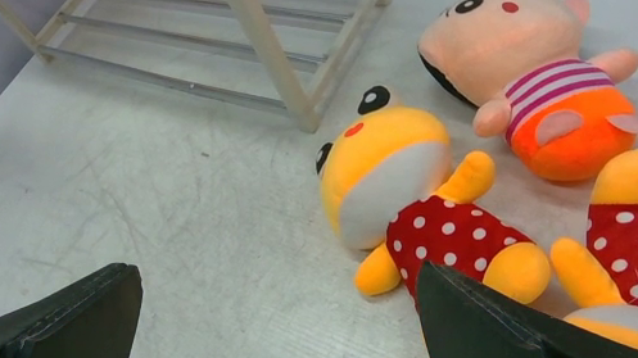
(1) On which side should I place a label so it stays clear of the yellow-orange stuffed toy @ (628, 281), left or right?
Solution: left
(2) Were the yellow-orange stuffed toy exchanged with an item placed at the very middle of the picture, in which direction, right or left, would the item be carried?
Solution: right
